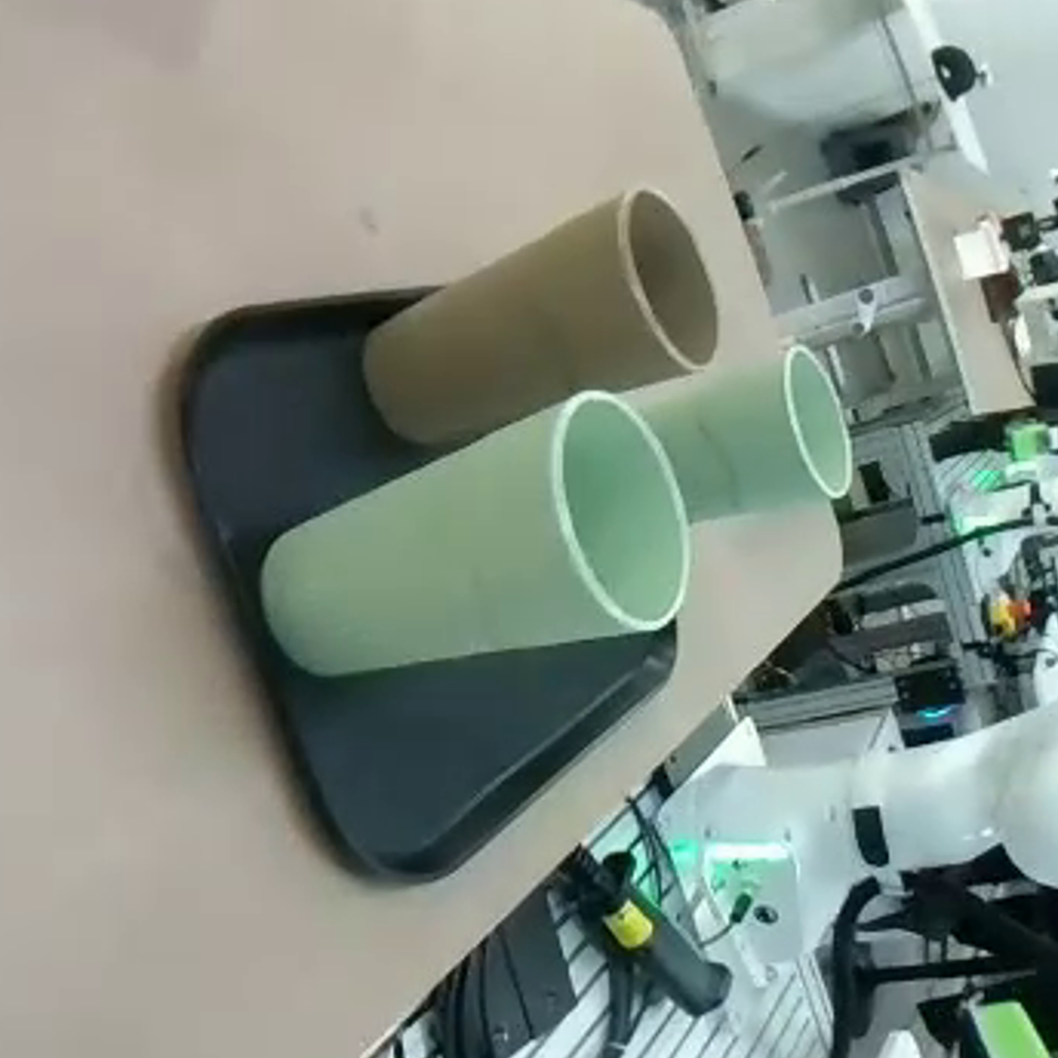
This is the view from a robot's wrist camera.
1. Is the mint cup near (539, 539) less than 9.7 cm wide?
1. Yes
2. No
1. Yes
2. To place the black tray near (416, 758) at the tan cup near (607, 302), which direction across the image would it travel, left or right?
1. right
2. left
1. right
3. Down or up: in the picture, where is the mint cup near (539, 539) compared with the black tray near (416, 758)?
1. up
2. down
1. up
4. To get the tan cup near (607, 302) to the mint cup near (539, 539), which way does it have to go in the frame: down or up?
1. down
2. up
1. down
